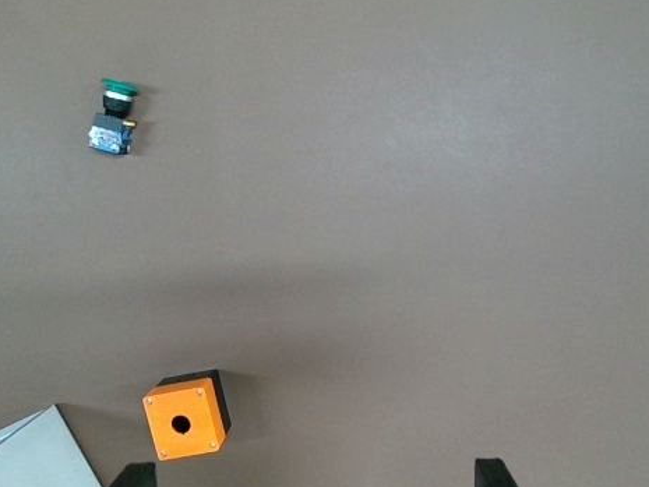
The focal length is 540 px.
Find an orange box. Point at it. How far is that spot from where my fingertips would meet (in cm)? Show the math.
Where the fingertips would meet: at (316, 469), depth ≈ 16.4 cm
Orange box: at (187, 415), depth ≈ 60.2 cm
Ahead = object depth − fingertip depth = 60.2 − 16.4 = 43.8 cm
Right of the fingertips ≈ -17.3 cm
Down from the fingertips ≈ 9.9 cm
Straight-line distance = √(ahead² + right² + down²) = √(43.8² + (-17.3)² + 9.9²) = 48.1 cm
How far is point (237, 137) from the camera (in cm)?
62.0
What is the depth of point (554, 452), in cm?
67.8
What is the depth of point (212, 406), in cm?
61.4
